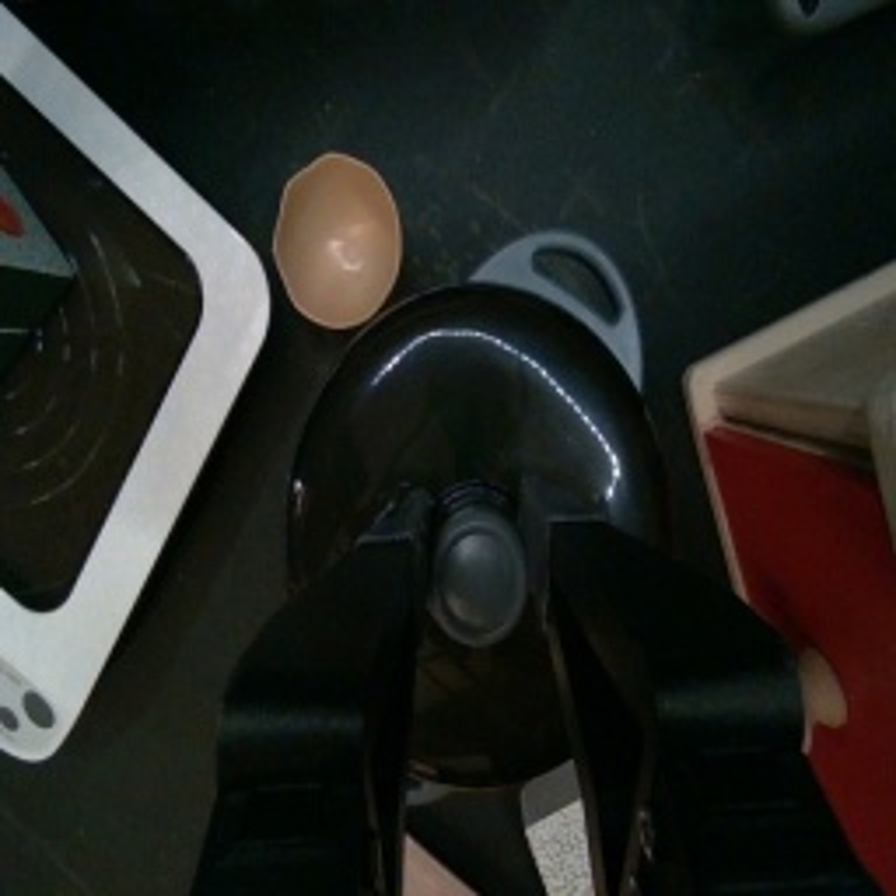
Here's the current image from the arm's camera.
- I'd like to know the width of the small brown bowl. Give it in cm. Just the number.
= 4.4
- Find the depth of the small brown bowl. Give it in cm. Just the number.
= 19.8
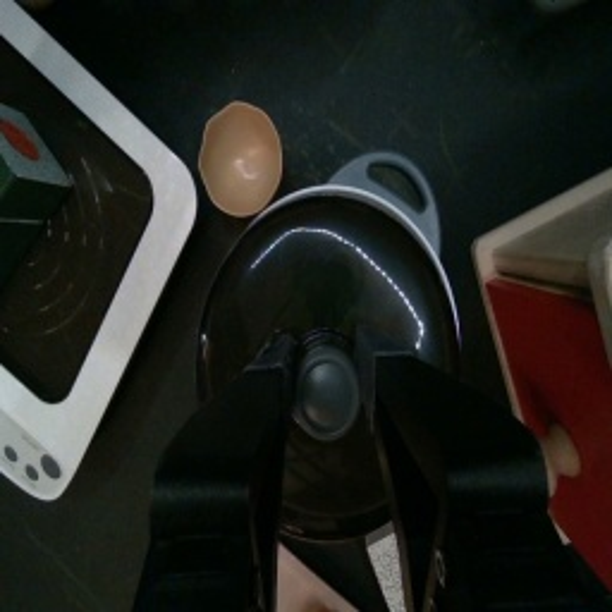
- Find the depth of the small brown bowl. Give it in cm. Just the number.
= 20.6
